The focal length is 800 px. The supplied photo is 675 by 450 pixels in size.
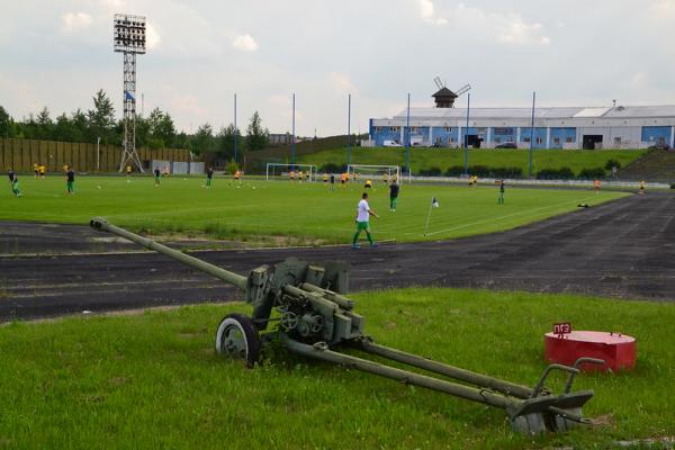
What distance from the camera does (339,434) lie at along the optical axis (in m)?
6.65

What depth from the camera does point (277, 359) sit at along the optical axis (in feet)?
29.6

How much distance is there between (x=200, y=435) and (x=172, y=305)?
7.39 m

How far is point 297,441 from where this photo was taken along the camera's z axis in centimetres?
648

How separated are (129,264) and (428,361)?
500 inches

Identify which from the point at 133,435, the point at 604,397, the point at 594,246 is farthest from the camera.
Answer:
the point at 594,246

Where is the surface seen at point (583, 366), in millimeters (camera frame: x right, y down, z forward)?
(2795, 1605, 9094)

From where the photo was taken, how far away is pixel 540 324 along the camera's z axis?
1188 cm

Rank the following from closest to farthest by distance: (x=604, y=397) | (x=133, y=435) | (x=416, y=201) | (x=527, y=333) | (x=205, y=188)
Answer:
1. (x=133, y=435)
2. (x=604, y=397)
3. (x=527, y=333)
4. (x=416, y=201)
5. (x=205, y=188)

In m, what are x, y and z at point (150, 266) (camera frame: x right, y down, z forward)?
(-4.43, 0.97, 18.91)

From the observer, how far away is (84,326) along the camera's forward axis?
36.4 ft

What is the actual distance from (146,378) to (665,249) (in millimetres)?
21684

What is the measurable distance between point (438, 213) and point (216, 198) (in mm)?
15892

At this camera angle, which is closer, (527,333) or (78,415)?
(78,415)

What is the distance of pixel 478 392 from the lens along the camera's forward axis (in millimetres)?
6910

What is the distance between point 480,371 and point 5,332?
6.29 m

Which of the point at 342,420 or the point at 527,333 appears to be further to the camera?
the point at 527,333

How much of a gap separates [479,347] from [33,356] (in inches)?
212

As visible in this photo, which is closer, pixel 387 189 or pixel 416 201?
pixel 416 201

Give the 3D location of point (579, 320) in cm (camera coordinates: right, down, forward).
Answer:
(372, 146, 1229)

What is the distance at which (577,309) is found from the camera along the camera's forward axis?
13219 millimetres

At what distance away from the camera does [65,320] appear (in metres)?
11.9

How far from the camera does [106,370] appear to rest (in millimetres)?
8625
